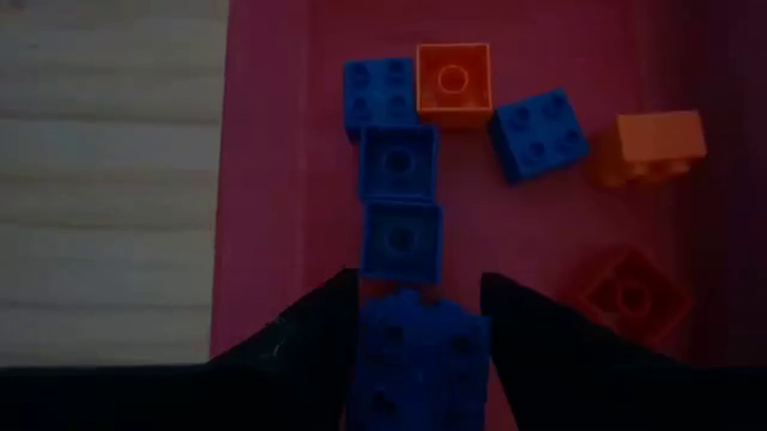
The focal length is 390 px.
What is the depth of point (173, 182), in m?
0.193
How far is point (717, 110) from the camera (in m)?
0.166
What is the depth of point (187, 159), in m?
0.194
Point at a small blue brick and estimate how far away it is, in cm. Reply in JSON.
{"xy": [398, 149], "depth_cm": 16.8}
